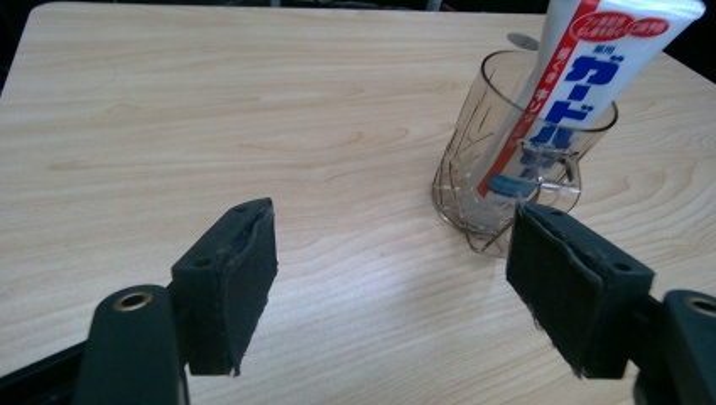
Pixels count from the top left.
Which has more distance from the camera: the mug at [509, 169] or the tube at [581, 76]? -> the mug
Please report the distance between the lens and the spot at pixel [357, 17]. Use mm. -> 450mm
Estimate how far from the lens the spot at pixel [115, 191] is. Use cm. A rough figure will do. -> 23cm
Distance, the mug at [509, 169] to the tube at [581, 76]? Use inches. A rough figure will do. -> 2in
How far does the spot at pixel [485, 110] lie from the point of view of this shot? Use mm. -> 197mm
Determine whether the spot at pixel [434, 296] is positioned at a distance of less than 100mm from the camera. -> no
